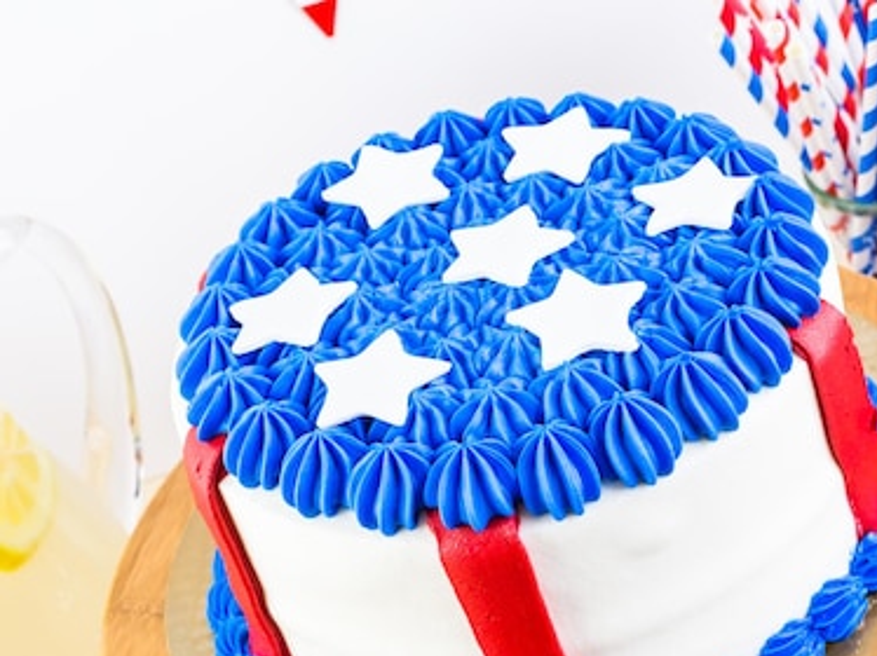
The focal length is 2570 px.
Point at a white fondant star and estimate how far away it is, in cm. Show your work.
Location: (505, 249)
Endpoints: (444, 270), (573, 233)
Span in pixels = sqrt((573 - 444)^2 + (270 - 233)^2) = 134 px
True span ≈ 3.8 cm
Distance from the camera = focal length * true span / span in pixels = 2570 * 3.8 / 134 = 72.9 cm
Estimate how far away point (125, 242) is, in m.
0.906
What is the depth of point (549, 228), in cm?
73.5
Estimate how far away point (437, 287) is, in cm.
72.1
